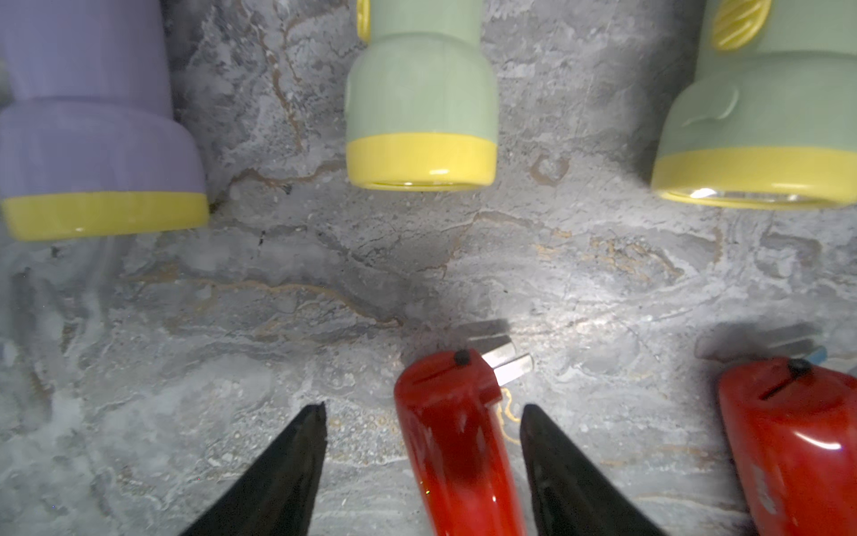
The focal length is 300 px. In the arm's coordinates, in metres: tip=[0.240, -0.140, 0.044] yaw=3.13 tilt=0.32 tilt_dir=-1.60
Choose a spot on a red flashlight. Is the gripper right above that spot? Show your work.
Red flashlight: at (457, 441)
Spot straight below the gripper: (422, 412)
Gap right in the image ≈ 0.011 m
Gap up in the image ≈ -0.008 m
Image right, in the arm's axes = (cos(yaw), sin(yaw)) = (cos(3.13), sin(3.13)) = (-1.000, 0.012)
Image up, in the arm's axes = (-sin(yaw), cos(yaw)) = (-0.012, -1.000)
Move = gap right * image right + gap up * image up = 0.011 * (-1.000, 0.012) + (-0.008) * (-0.012, -1.000) = (-0.011, 0.008) m
Target = tip + move = (0.240, -0.140) + (-0.011, 0.008) = (0.229, -0.132) m
Length of the move = sqrt((-0.011)^2 + 0.008^2) = 0.014 m
Lined up (within 0.02 m)? 0.014 < 0.02, so yes
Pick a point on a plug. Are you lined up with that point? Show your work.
Plug: at (502, 359)
Spot straight below the gripper: (422, 412)
Gap right in the image ≈ 0.035 m
Gap up in the image ≈ 0.001 m
Image right, in the arm's axes = (cos(yaw), sin(yaw)) = (cos(3.13), sin(3.13)) = (-1.000, 0.012)
Image up, in the arm's axes = (-sin(yaw), cos(yaw)) = (-0.012, -1.000)
Move = gap right * image right + gap up * image up = 0.035 * (-1.000, 0.012) + 0.001 * (-0.012, -1.000) = (-0.035, -0.001) m
Target = tip + move = (0.240, -0.140) + (-0.035, -0.001) = (0.205, -0.141) m
Length of the move = sqrt((-0.035)^2 + (-0.001)^2) = 0.035 m
Lined up (within 0.02 m)? 0.035 >= 0.02, so no
